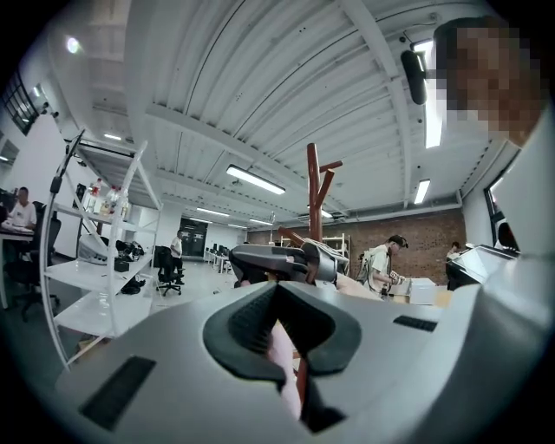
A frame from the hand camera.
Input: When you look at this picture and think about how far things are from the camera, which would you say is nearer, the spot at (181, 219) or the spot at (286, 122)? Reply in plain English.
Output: Looking at the spot at (181, 219) and the spot at (286, 122), what sits nearer the lens is the spot at (286, 122).
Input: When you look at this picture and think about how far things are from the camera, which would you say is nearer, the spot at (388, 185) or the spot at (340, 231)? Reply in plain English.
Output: Looking at the spot at (388, 185) and the spot at (340, 231), what sits nearer the lens is the spot at (388, 185).
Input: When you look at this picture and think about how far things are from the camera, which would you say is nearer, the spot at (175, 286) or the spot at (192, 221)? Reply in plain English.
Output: Looking at the spot at (175, 286) and the spot at (192, 221), what sits nearer the lens is the spot at (175, 286).
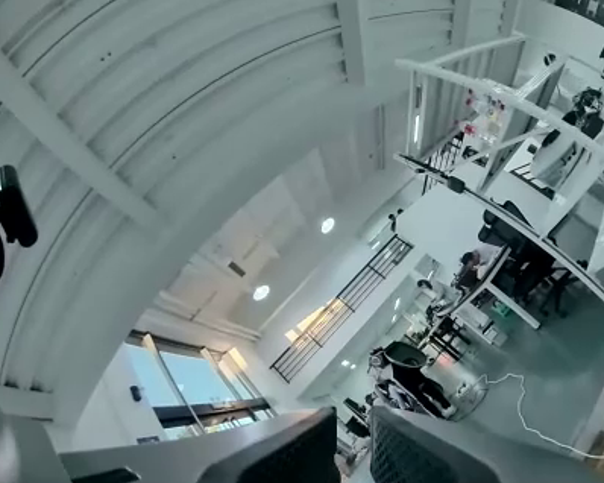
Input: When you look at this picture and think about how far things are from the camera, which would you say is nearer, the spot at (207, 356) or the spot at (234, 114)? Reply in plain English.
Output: Looking at the spot at (207, 356) and the spot at (234, 114), what sits nearer the lens is the spot at (234, 114).
